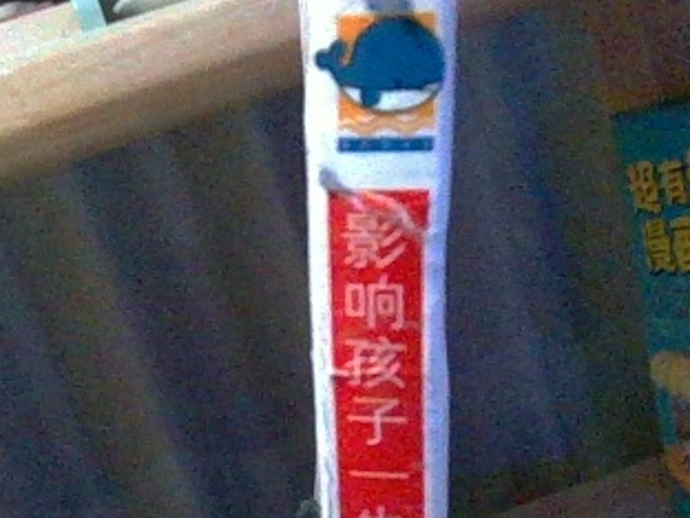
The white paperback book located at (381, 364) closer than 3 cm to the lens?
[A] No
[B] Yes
A
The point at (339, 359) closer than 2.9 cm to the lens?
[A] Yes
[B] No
B
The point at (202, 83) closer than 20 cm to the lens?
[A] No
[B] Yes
A
